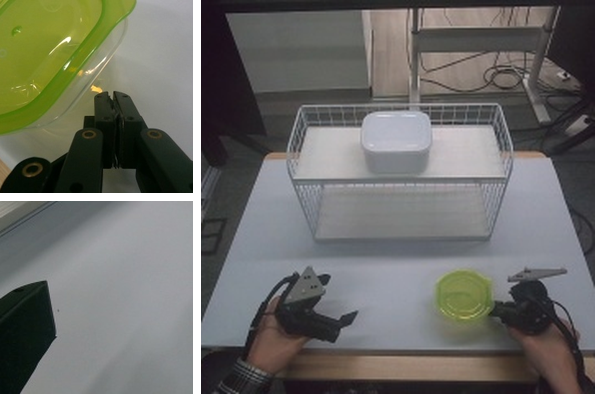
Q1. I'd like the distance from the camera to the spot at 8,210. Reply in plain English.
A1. Around 21.2 cm.

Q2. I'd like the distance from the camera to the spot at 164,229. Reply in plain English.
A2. Around 19.7 cm.

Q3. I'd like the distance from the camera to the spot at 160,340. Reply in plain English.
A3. Around 14.5 cm.

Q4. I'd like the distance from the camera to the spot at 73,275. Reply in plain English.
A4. Around 18.4 cm.

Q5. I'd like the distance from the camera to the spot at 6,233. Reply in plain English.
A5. Around 22.0 cm.

